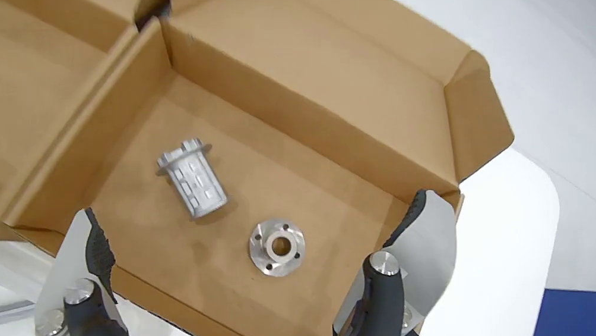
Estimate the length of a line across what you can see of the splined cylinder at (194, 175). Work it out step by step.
Real span ≈ 6.3 cm
Opposite edges: (177, 148), (216, 210)
Span in pixels = √((216 - 177)² + (210 - 148)²) = 73 px
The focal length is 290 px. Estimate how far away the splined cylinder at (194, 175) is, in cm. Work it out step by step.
Depth = focal length × real span / span in pixels = 290 × 6.3 / 73 = 25.0 cm
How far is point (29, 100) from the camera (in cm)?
27.6
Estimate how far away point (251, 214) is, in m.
0.293
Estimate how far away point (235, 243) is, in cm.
28.3
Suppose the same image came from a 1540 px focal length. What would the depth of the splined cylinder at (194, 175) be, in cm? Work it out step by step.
Depth = focal length × real span / span in pixels = 1540 × 6.3 / 73 = 132.9 cm
